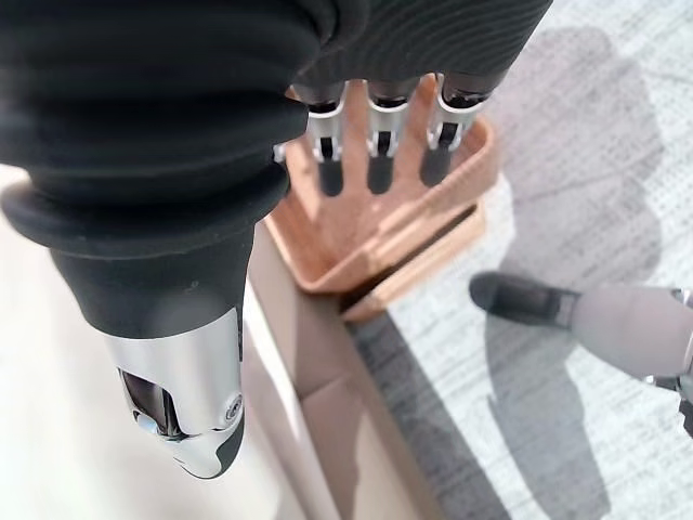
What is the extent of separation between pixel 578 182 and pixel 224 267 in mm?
688

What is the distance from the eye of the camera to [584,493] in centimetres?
50.8

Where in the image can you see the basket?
(380,233)

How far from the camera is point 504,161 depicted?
622mm

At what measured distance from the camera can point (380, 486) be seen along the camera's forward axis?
1.243ft

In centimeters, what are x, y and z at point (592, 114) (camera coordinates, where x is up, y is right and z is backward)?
(27.6, 44.2, -58.6)

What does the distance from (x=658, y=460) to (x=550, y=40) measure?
0.712 m

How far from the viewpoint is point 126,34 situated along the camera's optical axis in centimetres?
4.0

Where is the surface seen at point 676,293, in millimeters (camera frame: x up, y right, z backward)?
(-14, 288, -288)

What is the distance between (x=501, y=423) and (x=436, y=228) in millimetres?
337

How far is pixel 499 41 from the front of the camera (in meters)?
0.092

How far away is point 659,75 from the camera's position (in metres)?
0.559

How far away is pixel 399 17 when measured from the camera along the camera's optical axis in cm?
8.0

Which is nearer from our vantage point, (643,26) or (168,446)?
(168,446)

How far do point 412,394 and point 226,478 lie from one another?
14.84 inches

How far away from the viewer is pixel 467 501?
0.554 metres

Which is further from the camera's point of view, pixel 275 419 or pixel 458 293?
pixel 458 293
